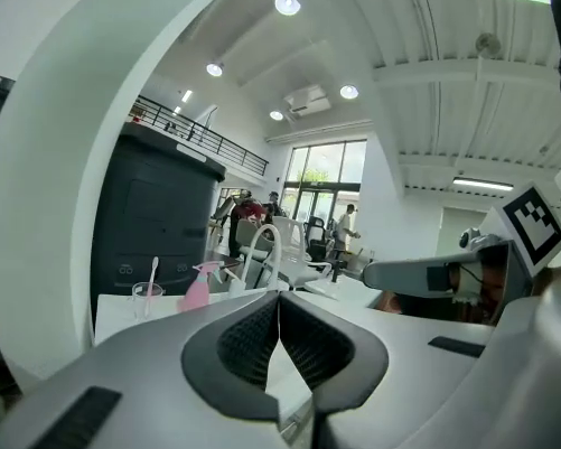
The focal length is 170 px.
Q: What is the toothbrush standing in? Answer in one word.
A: Cup
Q: What's the 3D distance the point at 376,159 to the bottle @ 195,289?
A: 5.81 m
Q: How far does the camera sit from the point at 171,269?
A: 0.62 m
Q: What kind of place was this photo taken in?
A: A bright, high-ceilinged indoor workspace
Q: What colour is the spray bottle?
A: The spray bottle is pink.
Q: How far are the point at 315,271 and the point at 259,94 from each other?
A: 6.88 m
